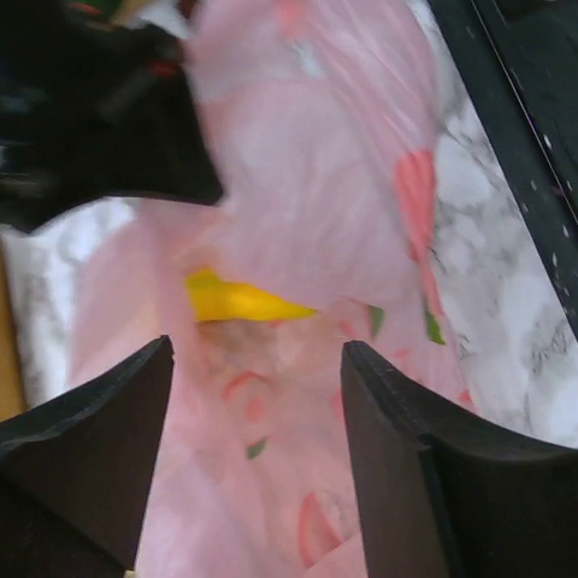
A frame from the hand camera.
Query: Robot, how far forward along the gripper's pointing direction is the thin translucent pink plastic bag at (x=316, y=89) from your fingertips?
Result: 155 millimeters
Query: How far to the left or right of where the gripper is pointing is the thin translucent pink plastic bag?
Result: right by 25 millimeters
